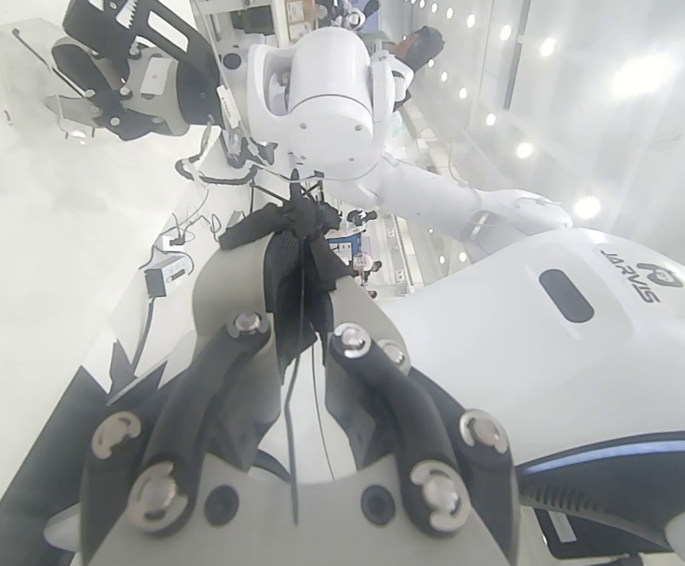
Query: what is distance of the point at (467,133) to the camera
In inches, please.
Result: 226.4
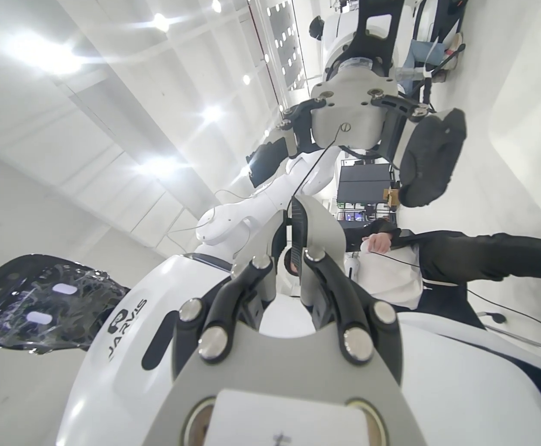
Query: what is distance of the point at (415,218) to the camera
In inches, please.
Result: 111.8
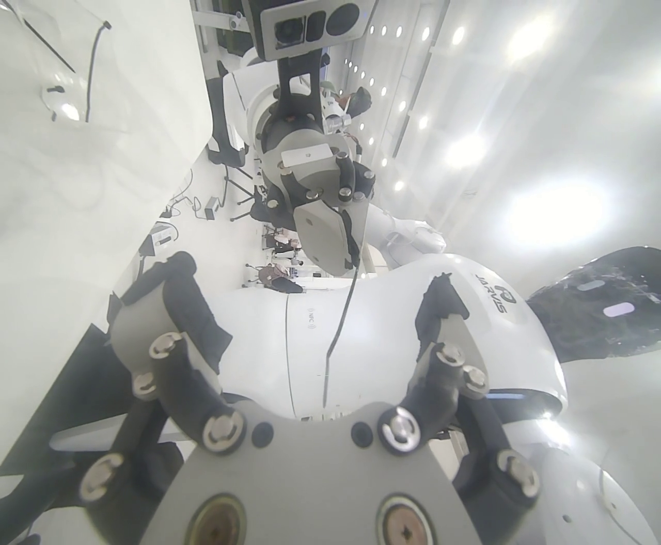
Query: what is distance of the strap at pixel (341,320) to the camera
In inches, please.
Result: 15.0
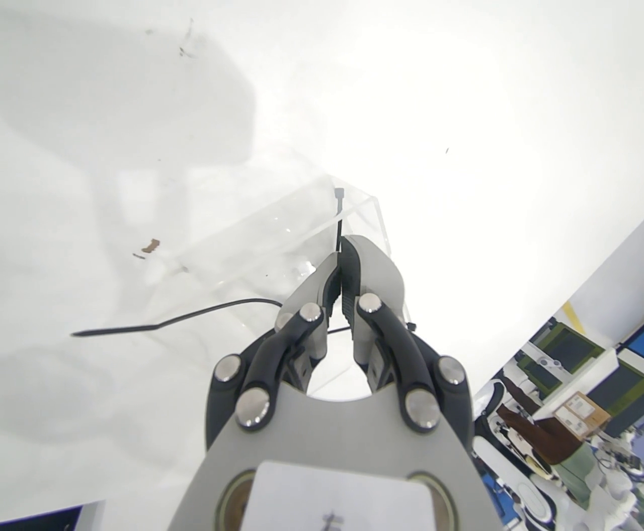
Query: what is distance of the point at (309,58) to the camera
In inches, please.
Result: 3.7
